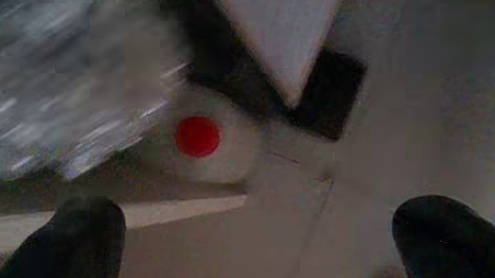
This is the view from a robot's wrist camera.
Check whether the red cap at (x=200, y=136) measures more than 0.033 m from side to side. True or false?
true
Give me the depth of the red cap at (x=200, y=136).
Around 504 mm.
